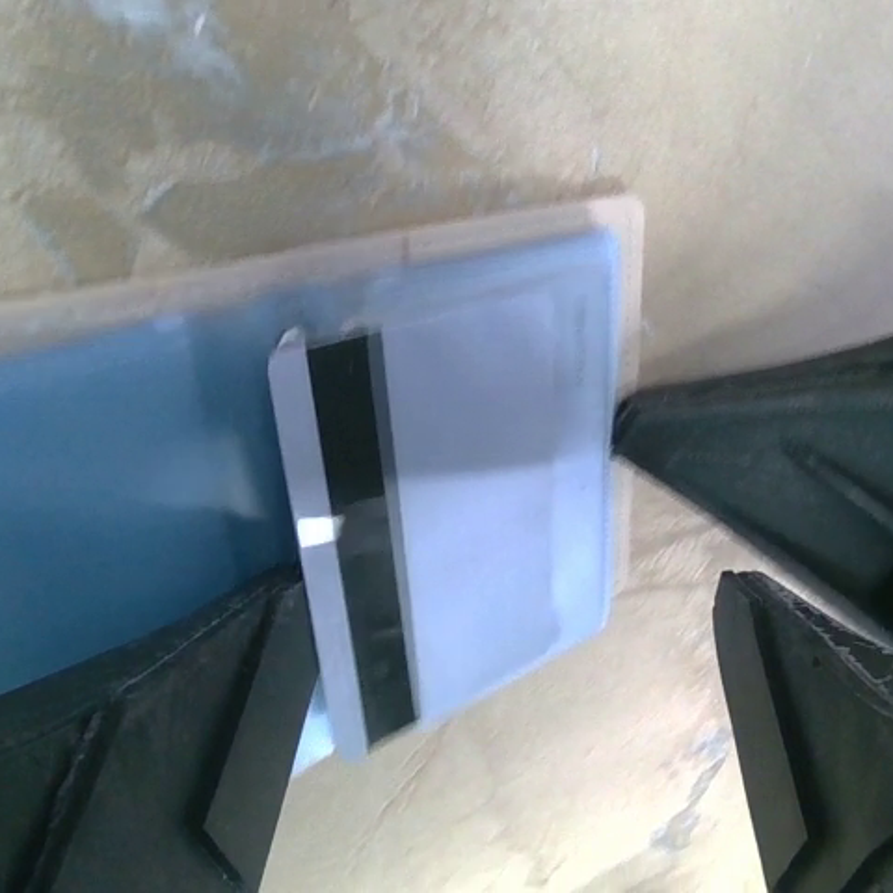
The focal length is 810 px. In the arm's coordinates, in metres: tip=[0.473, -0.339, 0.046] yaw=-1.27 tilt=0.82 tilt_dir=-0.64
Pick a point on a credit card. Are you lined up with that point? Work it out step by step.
Credit card: pixel (456, 505)
Where the gripper would land if it went straight down: (460, 544)
Error right in the picture: about 0.000 m
Error up in the picture: about 0.009 m
Picture right, in the arm's axes = (cos(yaw), sin(yaw)) = (cos(-1.27), sin(-1.27)) = (0.296, -0.955)
Picture up, in the arm's axes = (-sin(yaw), cos(yaw)) = (0.955, 0.296)
Move = error right * picture right + error up * picture up = 0.000 * (0.296, -0.955) + 0.009 * (0.955, 0.296) = (0.009, 0.003) m
Target = tip + move = (0.473, -0.339) + (0.009, 0.003) = (0.482, -0.336) m
Distance to move = sqrt(0.009^2 + 0.003^2) = 0.009 m
Lined up (within 0.02 m)? 0.009 < 0.02, so yes
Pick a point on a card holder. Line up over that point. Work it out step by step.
Card holder: pixel (0, 477)
Where the gripper would land if it went straight down: (460, 544)
Error right in the picture: about -0.071 m
Error up in the picture: about 0.032 m
Picture right, in the arm's axes = (cos(yaw), sin(yaw)) = (cos(-1.27), sin(-1.27)) = (0.296, -0.955)
Picture up, in the arm's axes = (-sin(yaw), cos(yaw)) = (0.955, 0.296)
Move = error right * picture right + error up * picture up = -0.071 * (0.296, -0.955) + 0.032 * (0.955, 0.296) = (0.010, 0.077) m
Target = tip + move = (0.473, -0.339) + (0.010, 0.077) = (0.483, -0.262) m
Distance to move = sqrt(0.010^2 + 0.077^2) = 0.078 m
Lined up already (within 0.02 m)? 0.078 >= 0.02, so no
